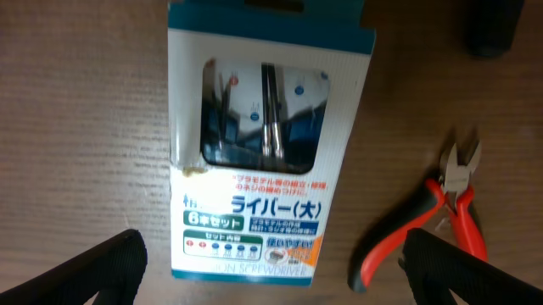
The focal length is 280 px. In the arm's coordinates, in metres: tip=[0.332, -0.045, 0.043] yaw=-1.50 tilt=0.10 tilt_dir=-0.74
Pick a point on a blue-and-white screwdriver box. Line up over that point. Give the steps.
Blue-and-white screwdriver box: pixel (263, 62)
Going straight down, the gripper lands at: (263, 202)
Gap right in the image ≈ -0.001 m
Gap up in the image ≈ 0.061 m
Image right, in the arm's axes = (cos(yaw), sin(yaw)) = (cos(-1.50), sin(-1.50)) = (0.071, -0.997)
Image up, in the arm's axes = (-sin(yaw), cos(yaw)) = (0.997, 0.071)
Move = gap right × image right + gap up × image up = -0.001 × (0.071, -0.997) + 0.061 × (0.997, 0.071) = (0.061, 0.005) m
Goal = tip + move = (0.332, -0.045) + (0.061, 0.005) = (0.393, -0.040) m
Distance to move = √(0.061² + 0.005²) = 0.061 m
Lined up before moving (within 0.02 m)? 0.061 ≥ 0.02, so no
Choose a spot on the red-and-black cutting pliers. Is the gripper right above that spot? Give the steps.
Red-and-black cutting pliers: pixel (445, 190)
Going straight down, the gripper lands at: (263, 202)
Gap right in the image ≈ 0.095 m
Gap up in the image ≈ -0.003 m
Image right, in the arm's axes = (cos(yaw), sin(yaw)) = (cos(-1.50), sin(-1.50)) = (0.071, -0.997)
Image up, in the arm's axes = (-sin(yaw), cos(yaw)) = (0.997, 0.071)
Move = gap right × image right + gap up × image up = 0.095 × (0.071, -0.997) + (-0.003) × (0.997, 0.071) = (0.004, -0.095) m
Goal = tip + move = (0.332, -0.045) + (0.004, -0.095) = (0.336, -0.140) m
Distance to move = √(0.004² + (-0.095)²) = 0.095 m
Lined up (within 0.02 m)? 0.095 ≥ 0.02, so no
